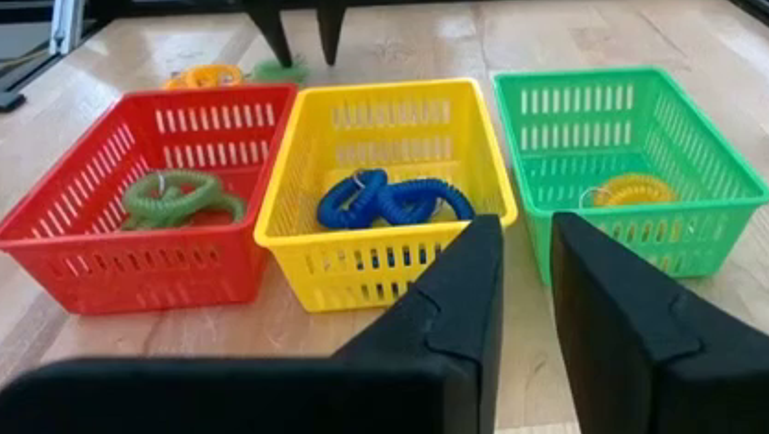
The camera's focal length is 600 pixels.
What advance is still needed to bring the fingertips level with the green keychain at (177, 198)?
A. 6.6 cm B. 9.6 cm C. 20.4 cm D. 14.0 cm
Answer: C
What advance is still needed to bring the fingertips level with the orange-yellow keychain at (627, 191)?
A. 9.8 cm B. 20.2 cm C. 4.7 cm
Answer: B
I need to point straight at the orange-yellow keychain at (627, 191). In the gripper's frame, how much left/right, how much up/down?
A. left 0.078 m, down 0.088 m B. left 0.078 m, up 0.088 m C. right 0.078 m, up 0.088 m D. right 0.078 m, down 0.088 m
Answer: D
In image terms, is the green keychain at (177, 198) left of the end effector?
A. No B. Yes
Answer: B
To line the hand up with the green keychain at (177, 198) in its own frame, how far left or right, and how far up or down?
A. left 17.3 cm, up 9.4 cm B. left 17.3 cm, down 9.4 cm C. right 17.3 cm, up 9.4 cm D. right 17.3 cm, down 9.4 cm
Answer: B
